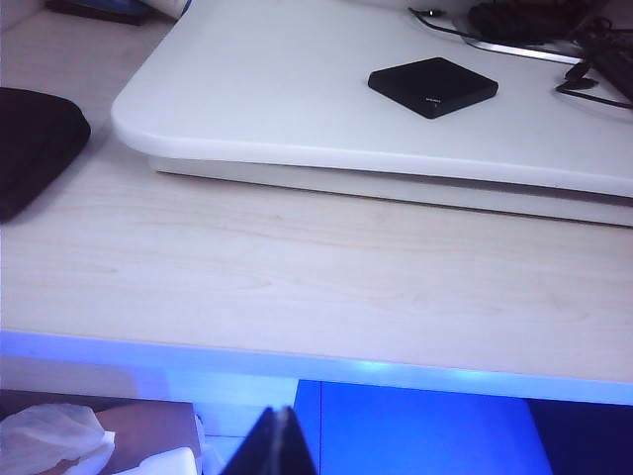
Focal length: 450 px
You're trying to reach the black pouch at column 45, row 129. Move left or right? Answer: Left.
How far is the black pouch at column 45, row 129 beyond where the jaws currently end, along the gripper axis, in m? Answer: 0.275 metres.
